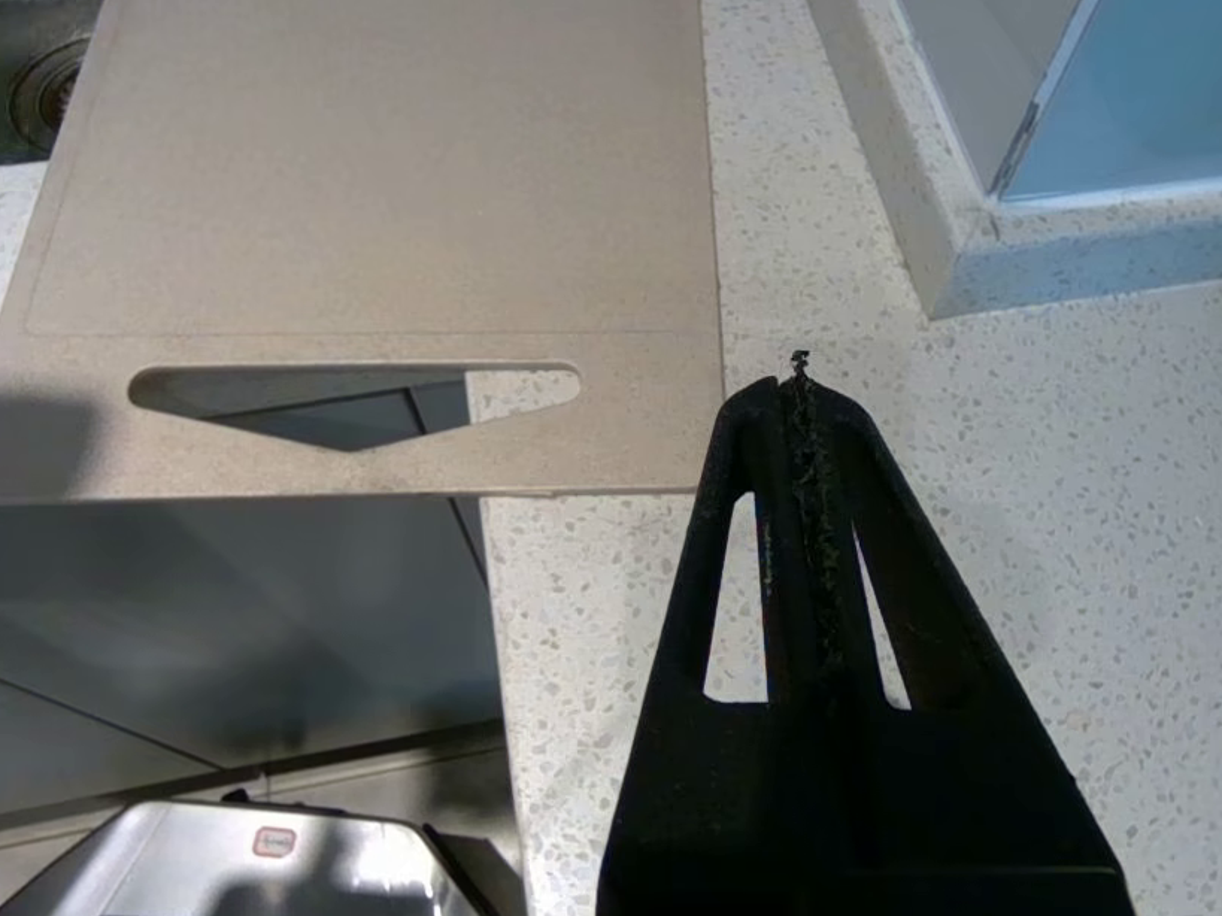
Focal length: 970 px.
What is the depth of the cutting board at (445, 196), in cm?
36.1
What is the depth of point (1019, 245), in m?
0.336
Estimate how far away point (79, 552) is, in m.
0.440
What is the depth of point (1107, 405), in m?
0.358
